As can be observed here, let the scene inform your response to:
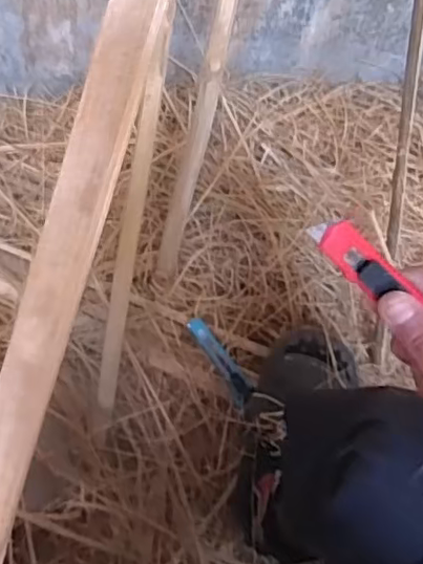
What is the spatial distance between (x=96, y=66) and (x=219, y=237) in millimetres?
723

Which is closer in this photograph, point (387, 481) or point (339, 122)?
point (387, 481)

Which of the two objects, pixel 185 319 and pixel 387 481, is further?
pixel 185 319

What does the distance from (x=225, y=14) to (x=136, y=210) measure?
26.0 centimetres

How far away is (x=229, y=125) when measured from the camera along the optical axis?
3.014 ft

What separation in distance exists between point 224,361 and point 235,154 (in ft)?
1.004

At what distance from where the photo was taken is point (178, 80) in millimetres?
930

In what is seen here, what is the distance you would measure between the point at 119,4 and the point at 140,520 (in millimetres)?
779

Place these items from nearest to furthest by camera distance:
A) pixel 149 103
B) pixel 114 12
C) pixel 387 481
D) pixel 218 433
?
pixel 114 12 → pixel 387 481 → pixel 149 103 → pixel 218 433

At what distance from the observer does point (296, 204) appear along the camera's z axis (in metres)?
0.925

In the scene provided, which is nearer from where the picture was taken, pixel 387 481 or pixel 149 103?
pixel 387 481

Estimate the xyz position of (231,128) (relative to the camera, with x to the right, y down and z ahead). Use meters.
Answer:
(0.032, -0.246, 0.919)

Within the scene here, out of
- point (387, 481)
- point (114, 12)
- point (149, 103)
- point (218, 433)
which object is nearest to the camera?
point (114, 12)

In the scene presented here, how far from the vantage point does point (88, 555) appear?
2.872ft

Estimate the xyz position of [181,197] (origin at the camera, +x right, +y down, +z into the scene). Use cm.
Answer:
(-4.3, -12.1, 82.5)

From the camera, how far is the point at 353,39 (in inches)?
34.11

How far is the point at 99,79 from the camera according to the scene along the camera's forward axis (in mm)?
234

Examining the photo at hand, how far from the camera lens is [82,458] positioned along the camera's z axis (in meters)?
0.896

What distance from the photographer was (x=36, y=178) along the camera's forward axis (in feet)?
3.243

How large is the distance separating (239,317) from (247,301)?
25 mm

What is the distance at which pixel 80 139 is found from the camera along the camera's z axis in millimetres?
243

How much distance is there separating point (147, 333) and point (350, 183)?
0.373 m

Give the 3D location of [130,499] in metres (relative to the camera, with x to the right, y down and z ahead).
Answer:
(-0.115, 0.275, 0.895)
